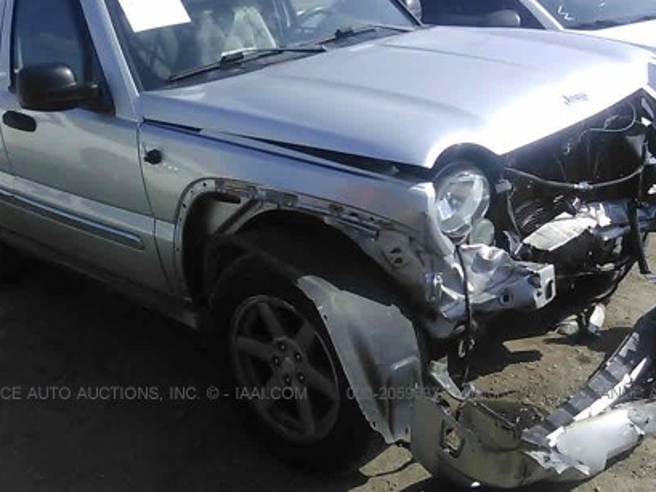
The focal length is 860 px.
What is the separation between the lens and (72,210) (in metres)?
4.19

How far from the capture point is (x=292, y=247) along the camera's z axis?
3158mm

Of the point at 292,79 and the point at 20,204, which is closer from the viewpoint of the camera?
the point at 292,79

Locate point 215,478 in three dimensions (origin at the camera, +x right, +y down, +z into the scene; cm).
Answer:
(-45, 93, 350)

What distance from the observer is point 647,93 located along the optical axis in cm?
383

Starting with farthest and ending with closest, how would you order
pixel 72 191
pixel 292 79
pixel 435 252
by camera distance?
pixel 72 191
pixel 292 79
pixel 435 252

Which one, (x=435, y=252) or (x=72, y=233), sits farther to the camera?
(x=72, y=233)

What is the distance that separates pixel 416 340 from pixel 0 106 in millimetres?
2743

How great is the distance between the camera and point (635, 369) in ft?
10.6

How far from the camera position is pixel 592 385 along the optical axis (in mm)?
3136

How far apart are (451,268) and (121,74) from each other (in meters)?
1.71

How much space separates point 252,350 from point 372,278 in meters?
0.66

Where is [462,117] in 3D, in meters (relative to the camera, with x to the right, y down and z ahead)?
(0.47, -0.45, 2.97)

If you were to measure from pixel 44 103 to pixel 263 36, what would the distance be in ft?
3.46

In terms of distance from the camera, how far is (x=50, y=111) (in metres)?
3.78

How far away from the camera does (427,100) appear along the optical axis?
10.3 ft

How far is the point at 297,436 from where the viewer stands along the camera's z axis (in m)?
3.39

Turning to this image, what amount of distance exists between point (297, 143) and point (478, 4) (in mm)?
4457

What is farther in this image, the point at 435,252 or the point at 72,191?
the point at 72,191

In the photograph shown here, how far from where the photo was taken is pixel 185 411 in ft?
13.2

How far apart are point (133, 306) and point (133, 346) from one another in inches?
21.5

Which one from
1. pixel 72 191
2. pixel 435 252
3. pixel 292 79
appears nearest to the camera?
pixel 435 252

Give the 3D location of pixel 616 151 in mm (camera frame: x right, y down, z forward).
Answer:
(1270, -417, 3770)
